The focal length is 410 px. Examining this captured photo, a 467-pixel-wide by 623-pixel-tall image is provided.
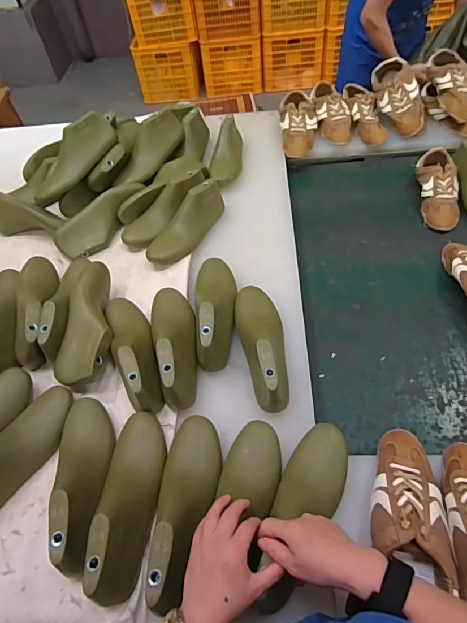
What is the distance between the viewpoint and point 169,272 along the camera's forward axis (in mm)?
902

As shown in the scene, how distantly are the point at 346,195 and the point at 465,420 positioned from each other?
0.625 m

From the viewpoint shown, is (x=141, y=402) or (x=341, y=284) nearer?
(x=141, y=402)

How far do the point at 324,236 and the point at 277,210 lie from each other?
0.129 meters

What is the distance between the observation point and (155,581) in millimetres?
483

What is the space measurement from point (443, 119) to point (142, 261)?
0.921 metres

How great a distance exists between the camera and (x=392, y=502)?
526 millimetres

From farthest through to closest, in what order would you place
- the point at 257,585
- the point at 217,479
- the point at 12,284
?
the point at 12,284 > the point at 217,479 > the point at 257,585

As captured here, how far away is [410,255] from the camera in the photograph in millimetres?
921

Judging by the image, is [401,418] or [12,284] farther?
[12,284]

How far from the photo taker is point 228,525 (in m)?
0.491

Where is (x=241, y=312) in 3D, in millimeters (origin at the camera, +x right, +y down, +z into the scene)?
(15, 3, 770)

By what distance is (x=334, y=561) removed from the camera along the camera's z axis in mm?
422

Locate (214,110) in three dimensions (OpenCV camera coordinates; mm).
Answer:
(-80, -845, 1721)

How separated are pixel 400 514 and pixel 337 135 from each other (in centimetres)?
96.7

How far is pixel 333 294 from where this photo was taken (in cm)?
87.6

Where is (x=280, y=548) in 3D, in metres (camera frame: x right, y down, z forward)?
(0.053, 0.271, 0.468)

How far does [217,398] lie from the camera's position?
0.706 m

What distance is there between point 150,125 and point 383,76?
0.686 m

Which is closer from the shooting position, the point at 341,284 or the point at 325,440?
the point at 325,440

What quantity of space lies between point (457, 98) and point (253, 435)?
102.4 centimetres

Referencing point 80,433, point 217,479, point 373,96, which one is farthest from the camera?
point 373,96

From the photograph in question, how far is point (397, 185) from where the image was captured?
3.510ft
